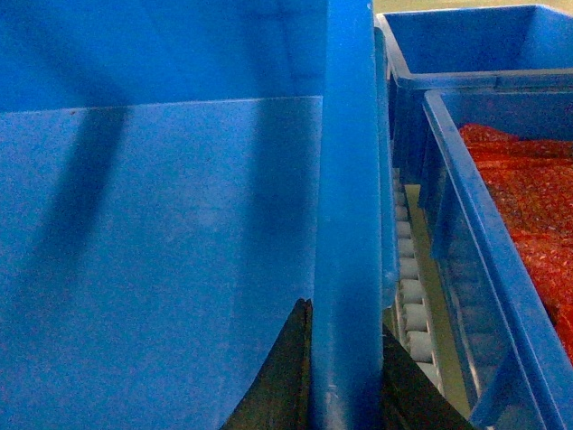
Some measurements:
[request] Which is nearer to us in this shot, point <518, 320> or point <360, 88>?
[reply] Point <360, 88>.
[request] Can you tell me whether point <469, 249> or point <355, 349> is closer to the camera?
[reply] Point <355, 349>.
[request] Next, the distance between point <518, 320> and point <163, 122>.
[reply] Approximately 0.298 metres.
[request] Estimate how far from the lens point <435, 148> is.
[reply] Approximately 0.431 metres.
